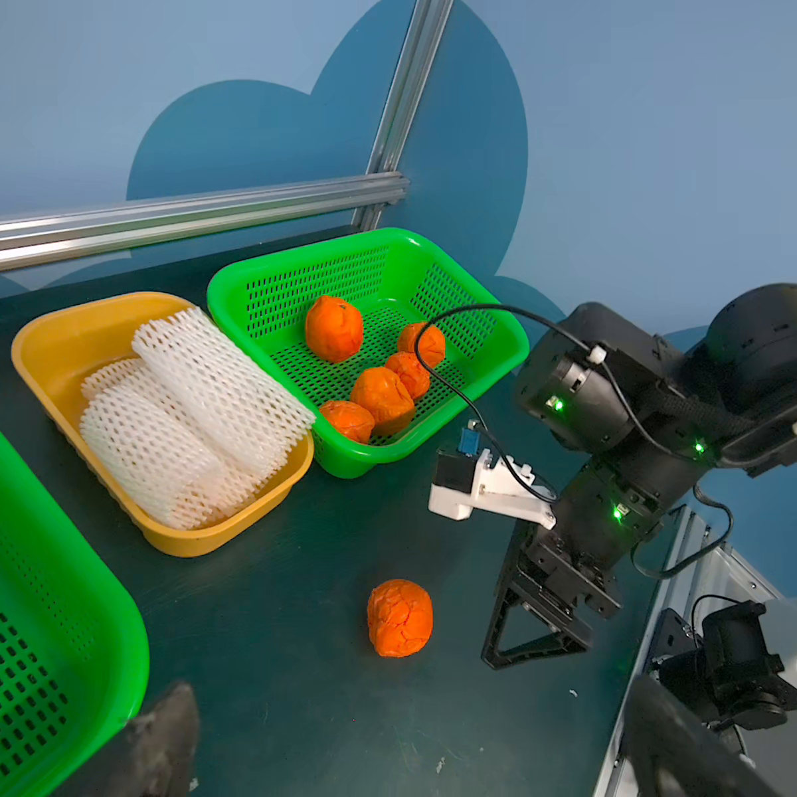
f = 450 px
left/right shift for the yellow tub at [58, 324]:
30.5 cm left
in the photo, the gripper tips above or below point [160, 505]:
below
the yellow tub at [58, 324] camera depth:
38.4 cm
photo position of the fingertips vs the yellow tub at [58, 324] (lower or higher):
lower
